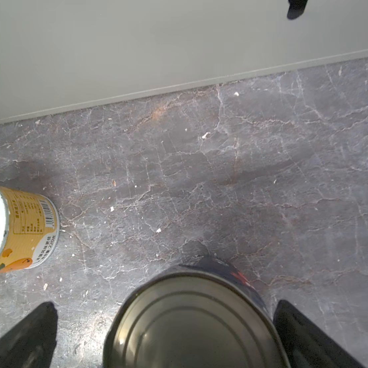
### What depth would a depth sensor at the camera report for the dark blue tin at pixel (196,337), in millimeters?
81

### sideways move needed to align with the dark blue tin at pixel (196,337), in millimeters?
12 right

